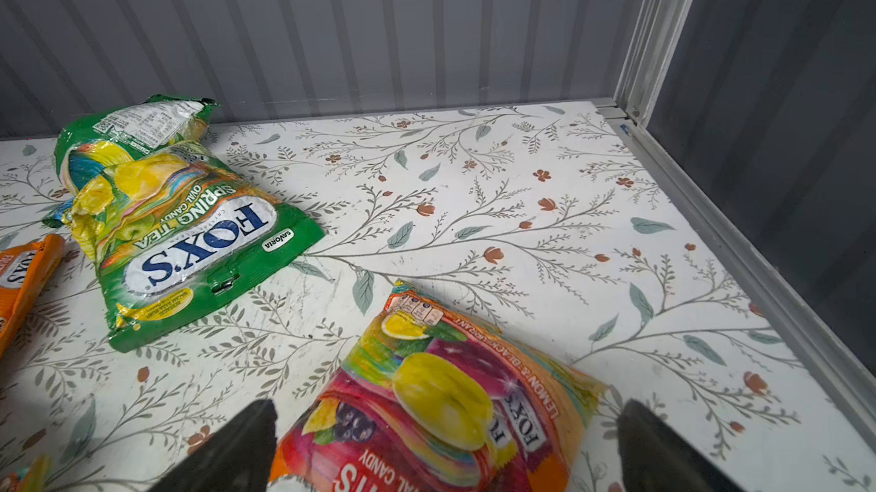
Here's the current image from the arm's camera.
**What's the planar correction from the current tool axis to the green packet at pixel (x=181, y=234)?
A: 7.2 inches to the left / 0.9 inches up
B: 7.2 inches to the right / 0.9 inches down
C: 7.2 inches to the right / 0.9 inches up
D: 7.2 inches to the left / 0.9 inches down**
D: 7.2 inches to the left / 0.9 inches down

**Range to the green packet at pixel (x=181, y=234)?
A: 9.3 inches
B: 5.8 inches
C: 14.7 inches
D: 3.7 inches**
A: 9.3 inches

